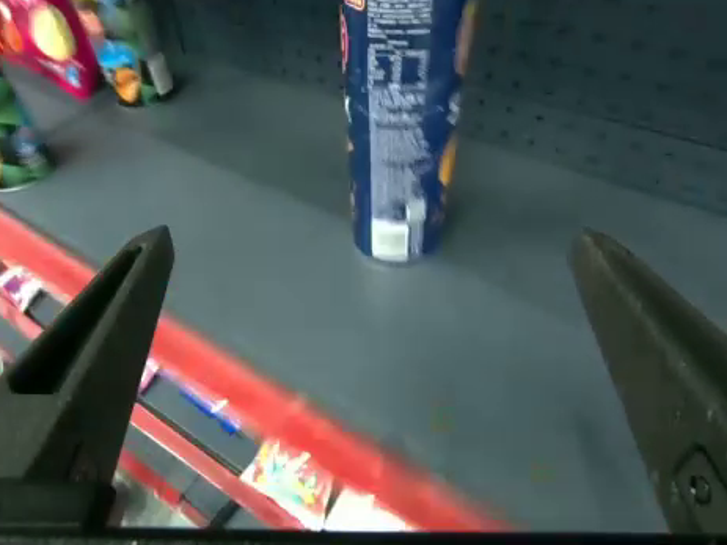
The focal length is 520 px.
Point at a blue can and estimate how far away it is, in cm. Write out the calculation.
Position in the image: (407, 113)
Edge pixels: (347, 121), (459, 121)
Size in pixels = 459 - 347 = 112 px
True size ≈ 5.9 cm
Depth = focal length * true size / size in pixels = 520 * 5.9 / 112 = 27.4 cm
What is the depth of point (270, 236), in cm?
40.1
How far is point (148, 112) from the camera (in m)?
0.530
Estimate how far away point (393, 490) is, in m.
0.277
